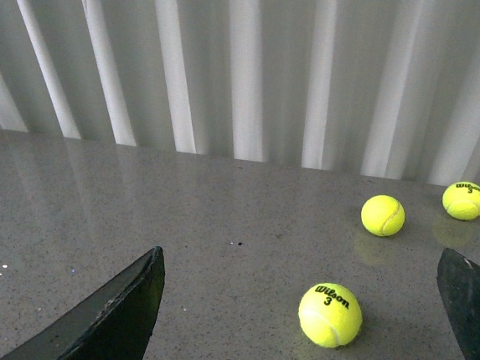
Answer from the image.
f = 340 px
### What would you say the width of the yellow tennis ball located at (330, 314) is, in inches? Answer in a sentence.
Side to side, the width of the yellow tennis ball located at (330, 314) is about 2.6 inches.

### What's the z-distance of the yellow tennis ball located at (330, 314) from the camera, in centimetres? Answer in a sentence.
The yellow tennis ball located at (330, 314) sits 34.4 centimetres from the camera.

